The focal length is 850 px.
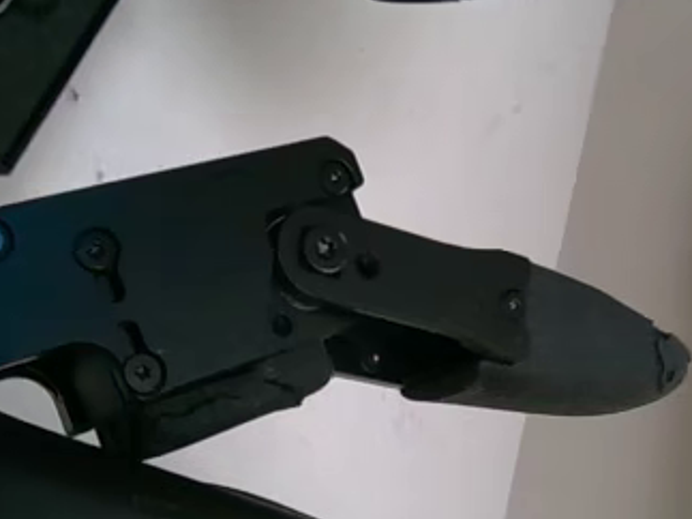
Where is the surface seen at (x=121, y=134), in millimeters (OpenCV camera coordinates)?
(-75, -41, 291)

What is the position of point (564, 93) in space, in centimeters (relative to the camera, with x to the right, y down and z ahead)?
(16.8, -12.6, 65.8)

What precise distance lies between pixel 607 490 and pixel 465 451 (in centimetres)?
27.1

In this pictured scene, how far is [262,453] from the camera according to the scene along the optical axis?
15.23 inches

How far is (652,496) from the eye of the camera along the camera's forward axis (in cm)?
74.9

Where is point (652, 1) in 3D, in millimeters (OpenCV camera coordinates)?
(352, -294, 985)

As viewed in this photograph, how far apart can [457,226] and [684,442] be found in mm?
400

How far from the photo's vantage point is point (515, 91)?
0.573 m

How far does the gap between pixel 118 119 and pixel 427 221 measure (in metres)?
0.222

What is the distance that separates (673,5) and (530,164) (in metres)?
0.492

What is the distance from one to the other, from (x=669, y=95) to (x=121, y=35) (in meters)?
0.770

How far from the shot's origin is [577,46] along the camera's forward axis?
0.676 m

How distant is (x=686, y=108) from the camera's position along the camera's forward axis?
90.8 cm

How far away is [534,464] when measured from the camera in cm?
80.8

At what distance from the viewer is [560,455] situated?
0.801 metres

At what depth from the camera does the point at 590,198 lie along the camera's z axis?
35.78 inches

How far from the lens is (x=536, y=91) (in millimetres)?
608
